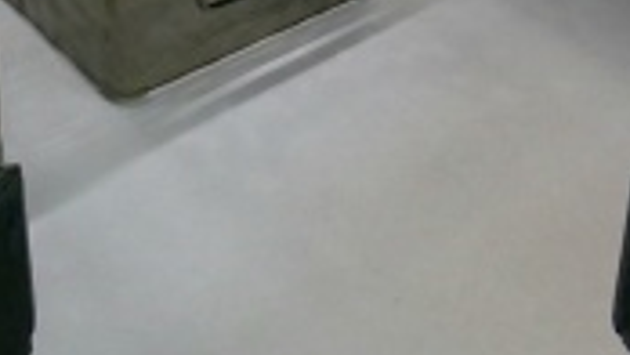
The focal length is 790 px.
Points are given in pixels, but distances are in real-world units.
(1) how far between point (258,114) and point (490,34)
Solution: 5.2 in
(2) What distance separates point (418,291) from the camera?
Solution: 10.3 in
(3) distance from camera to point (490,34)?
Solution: 14.7 in
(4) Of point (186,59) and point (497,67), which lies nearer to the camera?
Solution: point (186,59)
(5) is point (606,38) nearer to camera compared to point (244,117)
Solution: nope
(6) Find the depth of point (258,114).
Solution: 11.9 in
